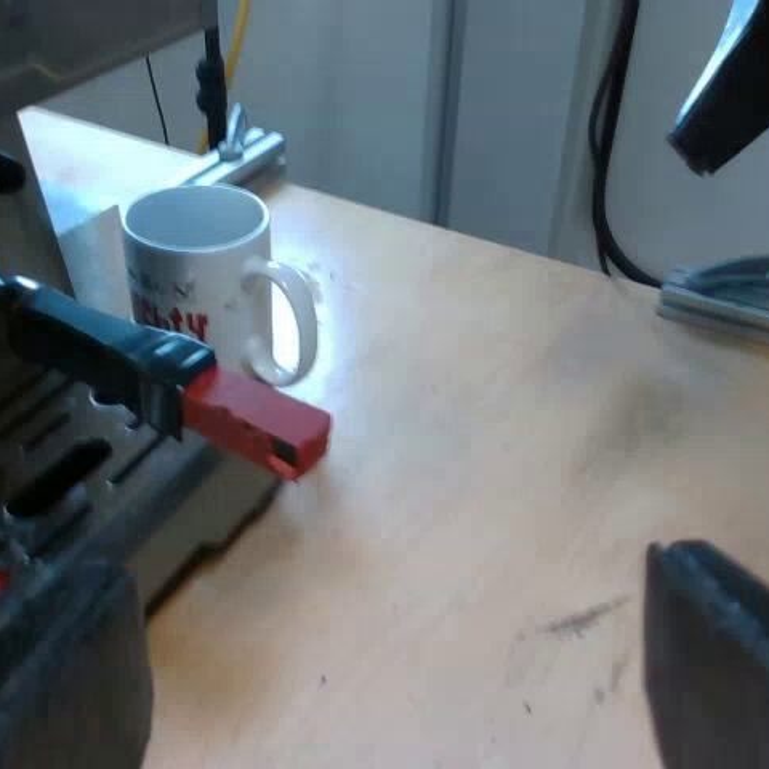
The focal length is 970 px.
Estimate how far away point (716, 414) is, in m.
0.566
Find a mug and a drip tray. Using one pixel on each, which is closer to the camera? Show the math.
Mug: pixel (204, 271), depth ≈ 50.7 cm
Drip tray: pixel (37, 476), depth ≈ 42.1 cm
Depths: 42.1 < 50.7
Closer: drip tray
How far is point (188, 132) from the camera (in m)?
1.364
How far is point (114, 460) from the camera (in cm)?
43.0
